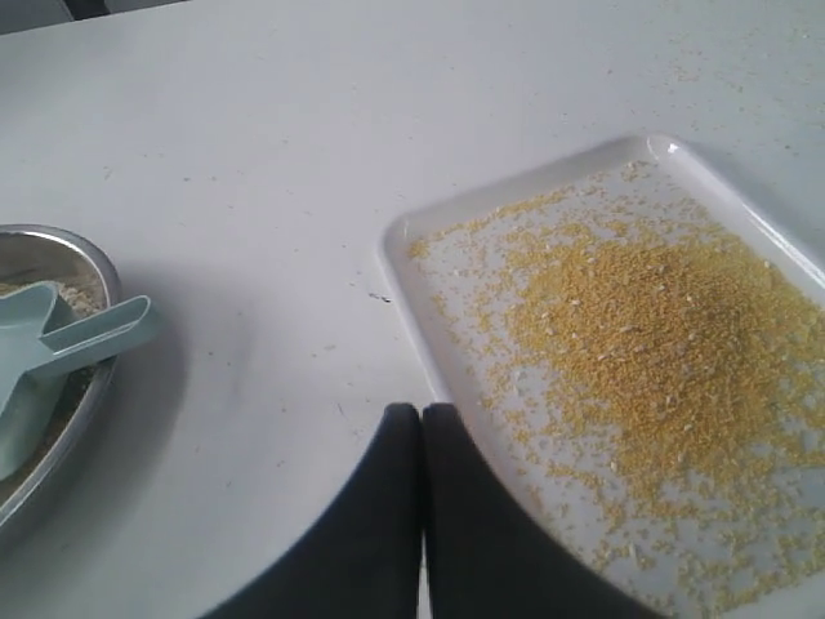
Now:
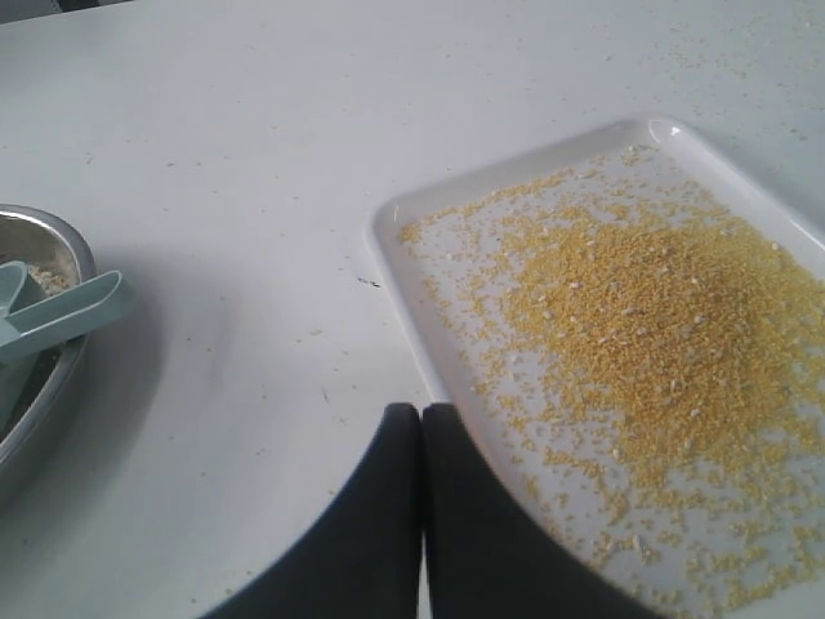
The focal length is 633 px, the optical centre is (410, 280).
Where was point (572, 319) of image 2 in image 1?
[574, 335]
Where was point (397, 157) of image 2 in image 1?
[405, 172]
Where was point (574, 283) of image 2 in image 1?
[575, 300]
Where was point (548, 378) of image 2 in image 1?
[550, 393]
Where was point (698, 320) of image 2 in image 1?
[692, 337]
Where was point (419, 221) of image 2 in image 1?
[427, 237]
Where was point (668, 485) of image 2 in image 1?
[662, 496]
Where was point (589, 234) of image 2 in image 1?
[590, 250]
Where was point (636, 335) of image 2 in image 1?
[633, 352]
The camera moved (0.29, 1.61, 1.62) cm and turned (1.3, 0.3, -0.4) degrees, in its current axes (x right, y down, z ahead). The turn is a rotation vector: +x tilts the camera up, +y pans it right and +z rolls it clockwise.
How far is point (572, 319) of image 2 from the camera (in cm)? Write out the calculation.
Same point in image 1: (574, 335)
Lens distortion: small
With the camera's turn undone = (574, 335) rotated by (-1.3, -0.3, 0.4) degrees = (570, 351)
Shift in y = 351 - 319 = 32 px
Pixels from centre = 351 - 280 = 71 px
Depth = (focal length * move down - pixels from centre * move ahead) / shift = (633 * 1.61 - 71 * 1.62) / 32 = (1019.13 - 115.02) / 32 = 904.11 / 32 = 28.3 cm
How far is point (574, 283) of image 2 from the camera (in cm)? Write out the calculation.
Same point in image 1: (575, 300)
Lens distortion: small
With the camera's turn undone = (575, 300) rotated by (-1.3, -0.3, 0.4) degrees = (571, 315)
Shift in y = 315 - 283 = 32 px
Pixels from centre = 315 - 280 = 35 px
Depth = (focal length * move down - pixels from centre * move ahead) / shift = (633 * 1.61 - 35 * 1.62) / 32 = (1019.13 - 56.7) / 32 = 962.43 / 32 = 30.1 cm
